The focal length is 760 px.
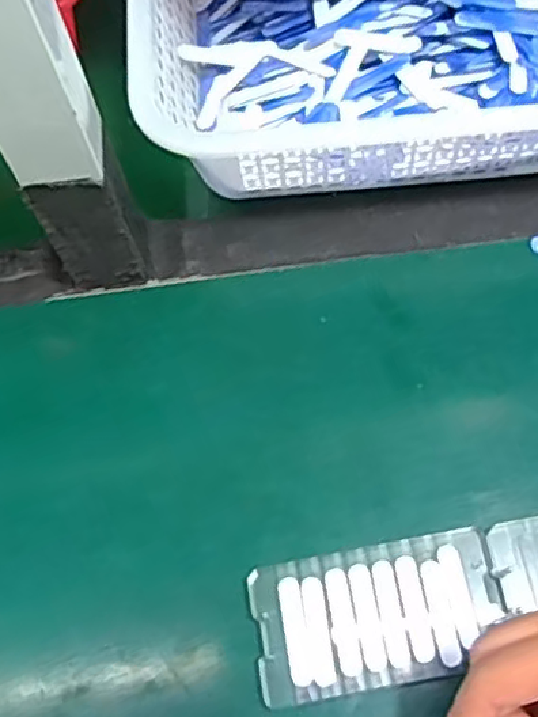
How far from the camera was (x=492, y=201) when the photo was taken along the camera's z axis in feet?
1.555

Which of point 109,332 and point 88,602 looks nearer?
point 88,602

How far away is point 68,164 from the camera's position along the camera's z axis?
380 mm

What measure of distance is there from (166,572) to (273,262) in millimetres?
196

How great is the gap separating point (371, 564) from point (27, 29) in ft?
0.913

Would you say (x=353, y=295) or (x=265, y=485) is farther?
(x=353, y=295)

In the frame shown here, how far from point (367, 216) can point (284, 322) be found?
0.090m

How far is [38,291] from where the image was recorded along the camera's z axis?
475 millimetres

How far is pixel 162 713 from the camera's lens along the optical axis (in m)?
0.360

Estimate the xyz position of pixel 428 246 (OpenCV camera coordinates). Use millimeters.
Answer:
(98, -68, 464)

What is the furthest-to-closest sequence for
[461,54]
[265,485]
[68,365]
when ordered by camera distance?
[461,54] → [68,365] → [265,485]

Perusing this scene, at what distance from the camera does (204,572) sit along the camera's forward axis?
388mm

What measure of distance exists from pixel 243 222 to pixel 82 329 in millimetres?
119

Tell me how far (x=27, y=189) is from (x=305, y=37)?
23.4 cm

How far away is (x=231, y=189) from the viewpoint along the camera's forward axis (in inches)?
18.70

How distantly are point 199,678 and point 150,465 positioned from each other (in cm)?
11.5

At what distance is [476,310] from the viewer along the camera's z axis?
0.439 m

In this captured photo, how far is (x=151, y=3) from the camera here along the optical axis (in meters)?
0.480

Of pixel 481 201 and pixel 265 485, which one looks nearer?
pixel 265 485

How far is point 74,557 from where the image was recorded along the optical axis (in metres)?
0.400

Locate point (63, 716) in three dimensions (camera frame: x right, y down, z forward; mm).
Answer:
(-101, 175, 368)

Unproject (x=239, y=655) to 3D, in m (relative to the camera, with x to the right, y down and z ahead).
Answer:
(-0.015, 0.147, 0.368)

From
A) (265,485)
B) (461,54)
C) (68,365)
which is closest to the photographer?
(265,485)
